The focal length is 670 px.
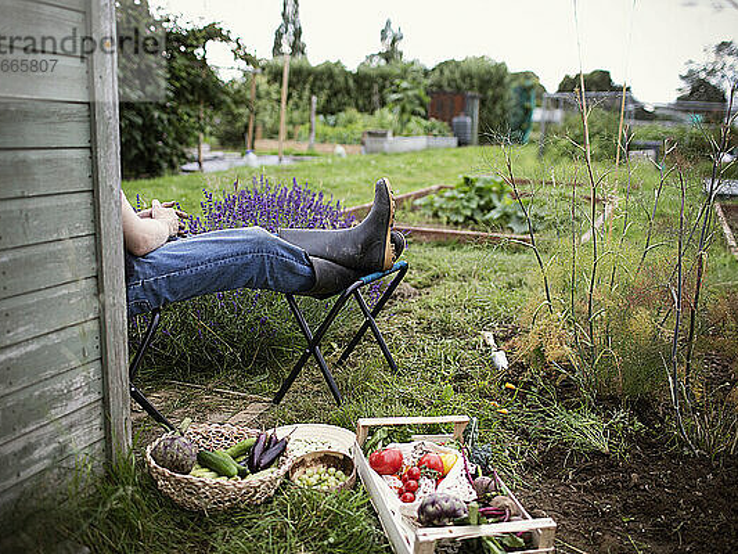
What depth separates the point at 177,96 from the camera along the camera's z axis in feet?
25.2

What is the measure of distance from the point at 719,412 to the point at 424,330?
156cm

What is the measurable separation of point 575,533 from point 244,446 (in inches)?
41.4

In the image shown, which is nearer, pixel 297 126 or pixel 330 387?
pixel 330 387

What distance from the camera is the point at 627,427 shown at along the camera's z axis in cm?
253

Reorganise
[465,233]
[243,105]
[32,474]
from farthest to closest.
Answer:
1. [243,105]
2. [465,233]
3. [32,474]

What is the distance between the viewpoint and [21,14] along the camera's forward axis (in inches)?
60.6

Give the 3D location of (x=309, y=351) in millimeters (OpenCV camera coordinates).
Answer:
(-239, 297, 2710)

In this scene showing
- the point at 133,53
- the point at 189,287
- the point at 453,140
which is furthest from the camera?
the point at 453,140

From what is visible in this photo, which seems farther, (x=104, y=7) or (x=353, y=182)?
(x=353, y=182)

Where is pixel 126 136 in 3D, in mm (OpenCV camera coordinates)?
(-2512, -1458, 7009)

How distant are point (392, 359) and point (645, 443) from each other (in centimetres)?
110

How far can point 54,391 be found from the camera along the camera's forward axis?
1.74m

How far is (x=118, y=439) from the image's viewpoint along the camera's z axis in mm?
1984

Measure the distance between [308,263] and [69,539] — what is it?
4.33ft

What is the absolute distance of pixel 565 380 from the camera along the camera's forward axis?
9.87 ft

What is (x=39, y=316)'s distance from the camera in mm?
1682

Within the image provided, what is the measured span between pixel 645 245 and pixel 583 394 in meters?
0.68

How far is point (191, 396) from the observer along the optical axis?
286cm

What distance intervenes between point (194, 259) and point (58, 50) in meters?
0.93

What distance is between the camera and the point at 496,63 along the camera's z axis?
1769cm

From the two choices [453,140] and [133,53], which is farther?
[453,140]

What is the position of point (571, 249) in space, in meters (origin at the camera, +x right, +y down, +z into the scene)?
(0.93, -0.12, 3.09)
